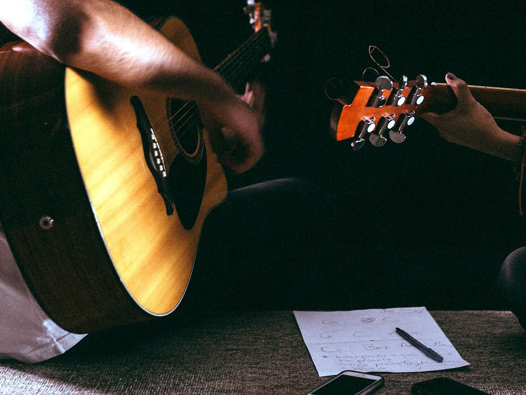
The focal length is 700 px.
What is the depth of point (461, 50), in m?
1.538
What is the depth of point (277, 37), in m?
1.571
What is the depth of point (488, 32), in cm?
152.6
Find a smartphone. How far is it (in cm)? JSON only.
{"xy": [349, 384], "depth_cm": 101.3}
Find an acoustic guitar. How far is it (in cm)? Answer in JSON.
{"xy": [103, 179], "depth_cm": 86.2}
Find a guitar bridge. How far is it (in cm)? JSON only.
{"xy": [153, 154], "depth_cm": 96.6}
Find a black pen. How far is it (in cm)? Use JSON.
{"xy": [419, 345], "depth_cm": 116.7}
